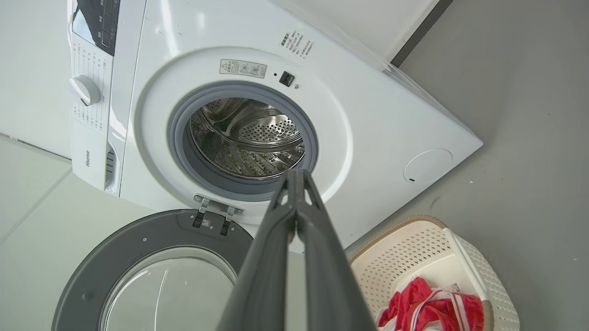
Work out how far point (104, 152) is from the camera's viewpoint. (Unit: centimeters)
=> About 51.3 centimeters.
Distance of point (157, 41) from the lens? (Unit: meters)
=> About 0.362 meters.
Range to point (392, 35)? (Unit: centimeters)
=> About 87.5 centimeters.
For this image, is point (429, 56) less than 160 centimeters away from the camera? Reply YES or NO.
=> YES.
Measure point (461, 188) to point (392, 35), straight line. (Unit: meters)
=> About 0.658 meters.
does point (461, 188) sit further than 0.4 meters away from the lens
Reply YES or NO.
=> YES.
